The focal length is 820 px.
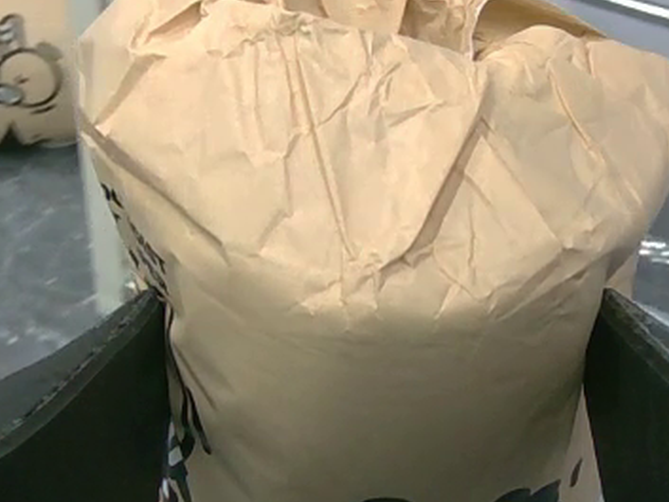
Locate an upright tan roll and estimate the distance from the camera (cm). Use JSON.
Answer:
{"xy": [387, 137], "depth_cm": 10.7}

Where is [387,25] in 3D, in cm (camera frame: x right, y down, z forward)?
(0.9, -3.9, 14.1)

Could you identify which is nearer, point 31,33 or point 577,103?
point 577,103

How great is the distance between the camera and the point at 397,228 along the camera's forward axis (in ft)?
0.33

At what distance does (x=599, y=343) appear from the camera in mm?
129

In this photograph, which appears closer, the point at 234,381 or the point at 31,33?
the point at 234,381

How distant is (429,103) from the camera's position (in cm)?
11.0

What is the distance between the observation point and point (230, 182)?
10.6 cm

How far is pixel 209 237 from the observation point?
0.344 ft

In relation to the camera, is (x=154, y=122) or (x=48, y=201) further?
(x=48, y=201)

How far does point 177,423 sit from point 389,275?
2.11 inches

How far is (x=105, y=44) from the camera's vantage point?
12.2 centimetres

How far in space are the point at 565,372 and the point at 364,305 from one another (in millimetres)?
39

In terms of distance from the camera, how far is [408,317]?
3.90 inches

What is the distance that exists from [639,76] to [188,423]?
0.09 metres

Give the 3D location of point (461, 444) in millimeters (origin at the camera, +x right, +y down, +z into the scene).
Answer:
(18, 27, 116)

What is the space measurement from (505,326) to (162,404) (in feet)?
0.20

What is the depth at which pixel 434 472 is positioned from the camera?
11.8 centimetres
